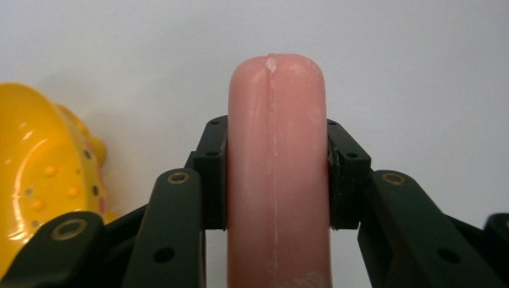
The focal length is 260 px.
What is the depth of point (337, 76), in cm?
21.5
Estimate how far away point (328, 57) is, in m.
0.219
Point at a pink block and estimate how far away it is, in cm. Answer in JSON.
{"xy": [277, 178], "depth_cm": 7.5}
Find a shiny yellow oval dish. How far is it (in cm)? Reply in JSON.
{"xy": [52, 153], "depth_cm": 16.2}
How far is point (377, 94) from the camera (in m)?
0.213
